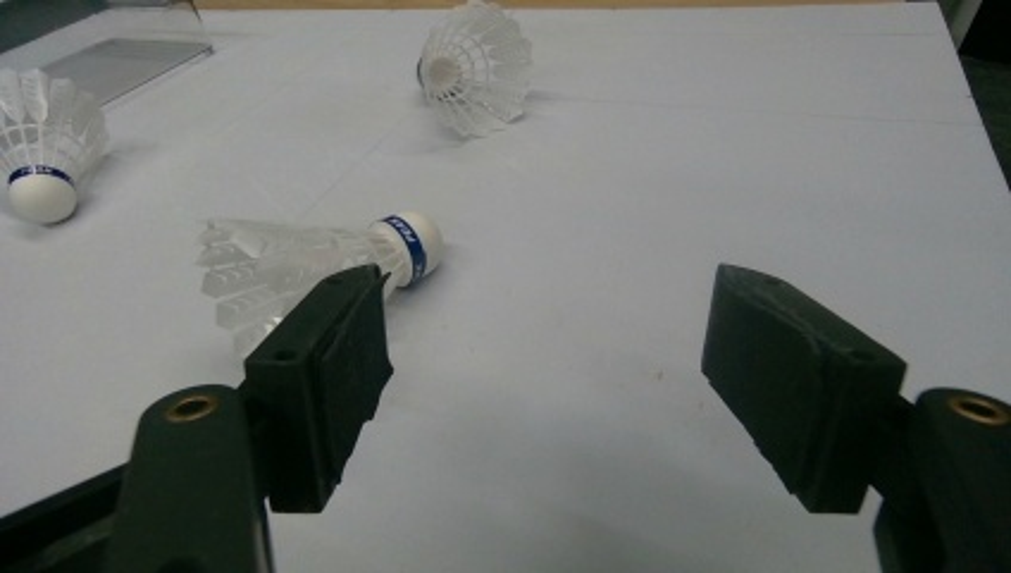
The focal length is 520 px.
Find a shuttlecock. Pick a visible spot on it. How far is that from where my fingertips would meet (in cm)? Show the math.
Where the fingertips would meet: pixel (545, 316), depth ≈ 11.2 cm
Shuttlecock: pixel (304, 256), depth ≈ 15.0 cm
Forward = object depth − fingertip depth = 15.0 − 11.2 = 3.8 cm
Right of the fingertips ≈ -6.7 cm
Down from the fingertips ≈ -1.5 cm
Distance = √(forward² + right² + down²) = √(3.8² + (-6.7)² + (-1.5)²) = 7.8 cm
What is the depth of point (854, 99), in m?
0.260
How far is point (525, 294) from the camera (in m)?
0.189
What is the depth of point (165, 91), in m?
0.382
